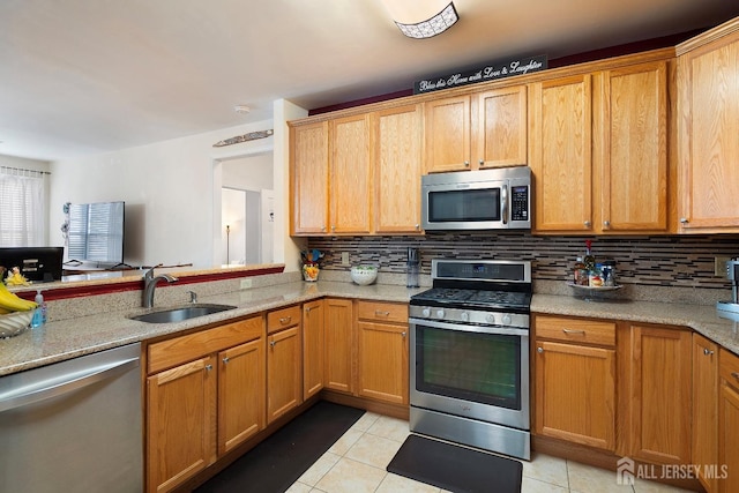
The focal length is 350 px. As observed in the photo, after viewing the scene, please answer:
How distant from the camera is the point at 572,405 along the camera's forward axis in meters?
1.95

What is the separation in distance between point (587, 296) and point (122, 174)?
580 centimetres

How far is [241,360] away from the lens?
196 centimetres

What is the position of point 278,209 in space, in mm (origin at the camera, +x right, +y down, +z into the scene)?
(-817, -333, 3139)

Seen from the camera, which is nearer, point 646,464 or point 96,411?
point 96,411

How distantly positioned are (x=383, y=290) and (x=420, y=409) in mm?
865

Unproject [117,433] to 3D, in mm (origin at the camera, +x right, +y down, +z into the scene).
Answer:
(-1007, 746, 1389)

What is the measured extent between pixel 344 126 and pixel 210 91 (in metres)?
1.20

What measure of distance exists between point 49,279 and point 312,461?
2099 mm

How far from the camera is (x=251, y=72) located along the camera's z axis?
2604 millimetres

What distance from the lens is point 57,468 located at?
122 cm

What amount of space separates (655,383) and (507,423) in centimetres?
78

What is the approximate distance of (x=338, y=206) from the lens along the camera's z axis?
2932 millimetres

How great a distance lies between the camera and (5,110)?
343cm

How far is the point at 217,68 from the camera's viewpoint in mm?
2561

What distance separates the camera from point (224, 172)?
4.59 metres

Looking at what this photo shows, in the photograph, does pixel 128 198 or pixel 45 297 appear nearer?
pixel 45 297

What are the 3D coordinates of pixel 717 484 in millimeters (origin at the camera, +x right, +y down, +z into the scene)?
(1474, 1007, 1474)

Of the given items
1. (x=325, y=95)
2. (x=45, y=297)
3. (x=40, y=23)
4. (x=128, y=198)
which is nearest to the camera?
(x=45, y=297)

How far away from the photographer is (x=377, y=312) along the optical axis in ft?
8.09

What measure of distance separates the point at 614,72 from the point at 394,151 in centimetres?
145

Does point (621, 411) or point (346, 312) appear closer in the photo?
point (621, 411)

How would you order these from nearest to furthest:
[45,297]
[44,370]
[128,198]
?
[44,370] → [45,297] → [128,198]
